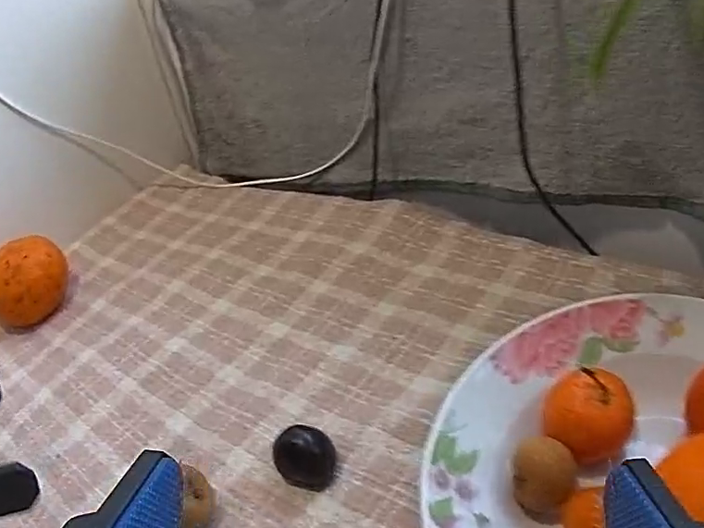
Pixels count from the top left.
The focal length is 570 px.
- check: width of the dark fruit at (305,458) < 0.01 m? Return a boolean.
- false
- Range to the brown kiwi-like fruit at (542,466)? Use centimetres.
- Close to 19.0 cm.
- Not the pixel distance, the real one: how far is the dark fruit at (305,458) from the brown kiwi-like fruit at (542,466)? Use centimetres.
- It comes to 9.5 cm.
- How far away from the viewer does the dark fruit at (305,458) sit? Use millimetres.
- I'd estimate 226 mm.
